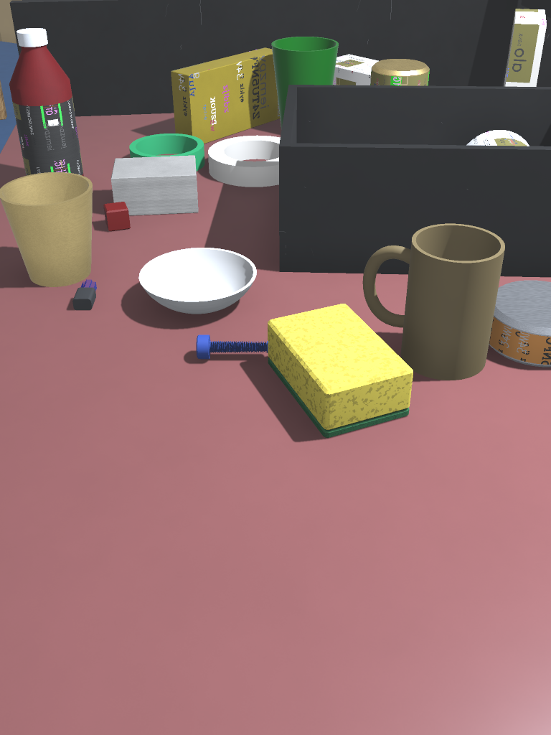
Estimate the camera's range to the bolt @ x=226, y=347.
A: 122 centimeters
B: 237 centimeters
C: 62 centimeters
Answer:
C
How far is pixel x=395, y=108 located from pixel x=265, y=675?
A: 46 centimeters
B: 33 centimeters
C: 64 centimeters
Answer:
C
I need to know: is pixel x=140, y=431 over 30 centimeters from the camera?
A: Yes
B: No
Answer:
A
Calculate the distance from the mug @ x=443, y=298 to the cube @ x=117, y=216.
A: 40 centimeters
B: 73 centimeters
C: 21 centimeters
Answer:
A
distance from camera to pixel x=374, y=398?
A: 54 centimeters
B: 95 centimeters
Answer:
A
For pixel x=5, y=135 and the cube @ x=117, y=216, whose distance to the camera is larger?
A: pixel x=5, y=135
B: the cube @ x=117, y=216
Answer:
A
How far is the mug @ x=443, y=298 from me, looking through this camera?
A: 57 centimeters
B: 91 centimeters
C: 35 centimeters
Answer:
A
